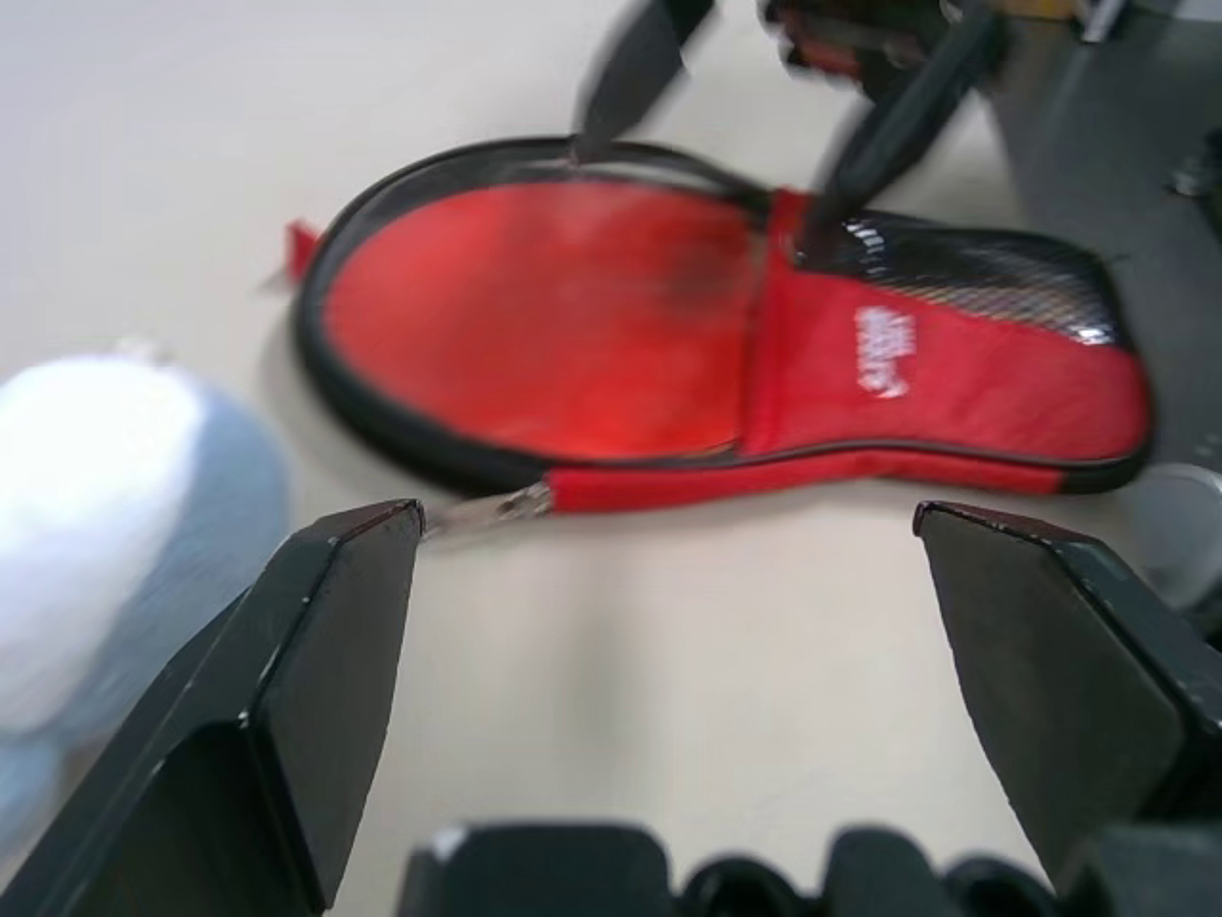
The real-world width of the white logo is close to 1.7 cm.
